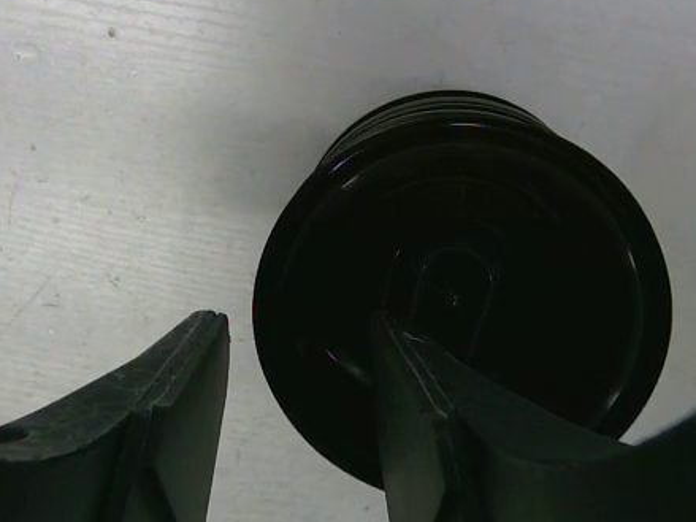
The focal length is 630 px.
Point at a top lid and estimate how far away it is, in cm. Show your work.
Pixel: (493, 235)
Edge pixels: (252, 322), (655, 236)
Apparent size = √((655 - 252)² + (322 - 236)²) = 412 px
Real size ≈ 9.1 cm
Depth = focal length × real size / apparent size = 630 × 9.1 / 412 = 13.9 cm
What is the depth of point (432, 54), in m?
0.201
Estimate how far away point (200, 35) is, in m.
0.196
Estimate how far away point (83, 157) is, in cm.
20.6
